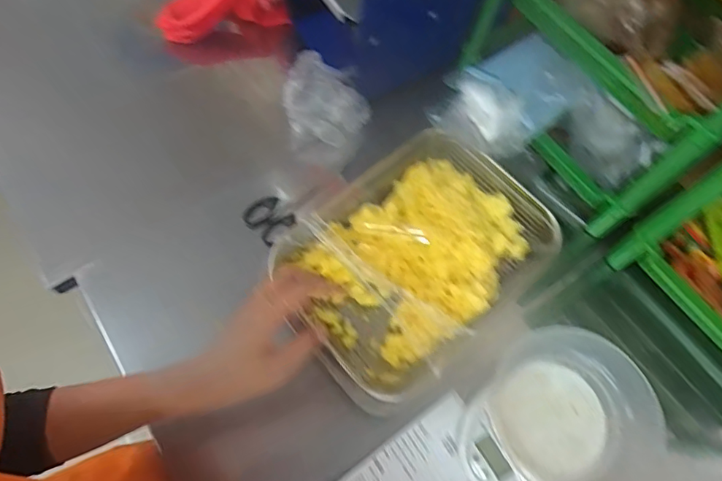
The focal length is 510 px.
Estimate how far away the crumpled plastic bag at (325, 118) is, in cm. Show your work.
Opposite edges: (316, 52), (316, 166)
True size: about 14.9 cm
Apparent size = 166 - 52 = 114 px
Depth = focal length * true size / apparent size = 510 * 14.9 / 114 = 66.7 cm
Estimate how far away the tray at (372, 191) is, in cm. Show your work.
Opposite edges: (508, 173), (320, 361)
True size: about 29.7 cm
Apparent size = sqrt((508 - 320)^2 + (361 - 173)^2) = 266 px
Depth = focal length * true size / apparent size = 510 * 29.7 / 266 = 56.9 cm
